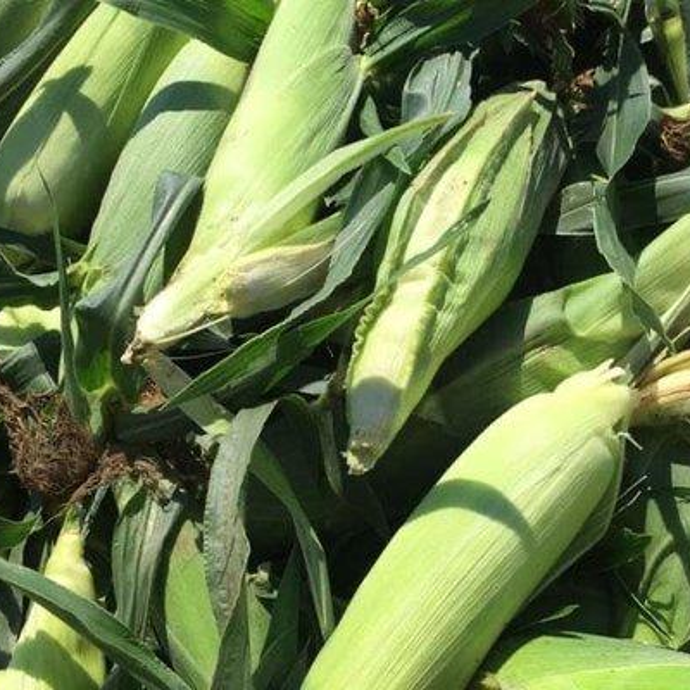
From the viewpoint of this photo, the corn leaf at [623, 104] is 50.1 inches away.
From the viewpoint of this photo, the dark green leaf at [126, 294] is 44.7 inches away.
From the viewpoint of this photo, the pale green husk at [454, 273] is 46.2 inches away.
Based on the photo, the length of the pale green husk at [454, 273] is estimated at 9.2 inches.
The corn leaf at [623, 104] has a width of 1.2 inches.
The pale green husk at [454, 273] measures 2.9 inches across.
